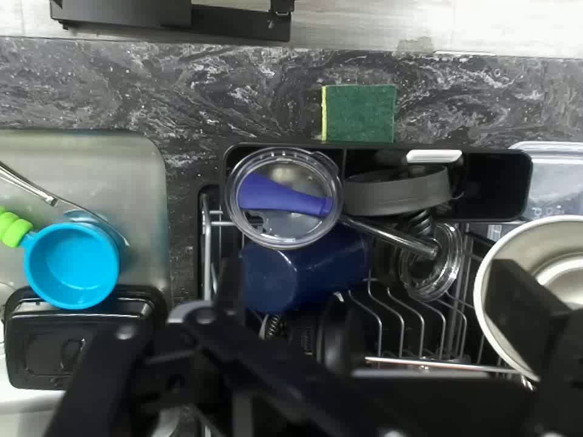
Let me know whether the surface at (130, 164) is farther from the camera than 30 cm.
Yes
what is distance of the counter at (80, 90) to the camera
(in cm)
45.0
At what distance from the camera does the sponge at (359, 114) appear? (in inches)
19.5
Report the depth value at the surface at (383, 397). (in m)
0.083
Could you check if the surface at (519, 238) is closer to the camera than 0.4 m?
Yes
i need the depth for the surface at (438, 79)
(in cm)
52.3
